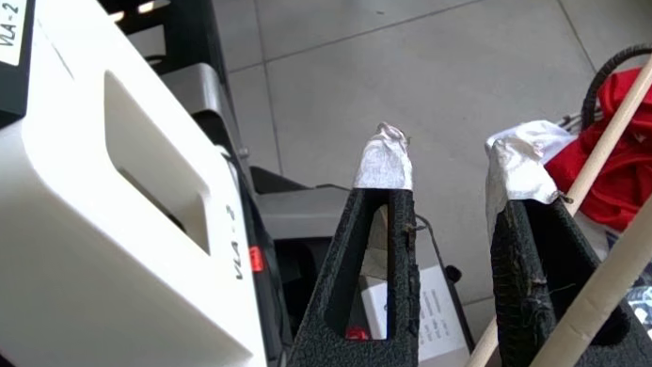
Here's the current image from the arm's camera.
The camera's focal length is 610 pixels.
Operator: Please report the distance between the lens and point [646, 22]. [metres] Roughly is fine.
Robot: 1.08
Operator: Not the pixel distance, the real one: how far is point [459, 82] from point [568, 74]? [metres] Roughly is fine.
Robot: 0.20
Operator: What is the direct line distance between point [285, 233] and point [277, 54]? [metres] Roughly is fine.
Robot: 0.62
Operator: Point [277, 54] closer than point [588, 109]?
Robot: no
Operator: What is the distance between the camera and point [459, 82]? [metres] Roughly is fine.
Robot: 1.14
Operator: What's the difference between how far point [469, 35] is and how far point [285, 233] is from the camera? [metres] Roughly is fine.
Robot: 0.39
Operator: Estimate the distance from the camera to point [568, 74]. [metres] Roughly is fine.
Robot: 1.08
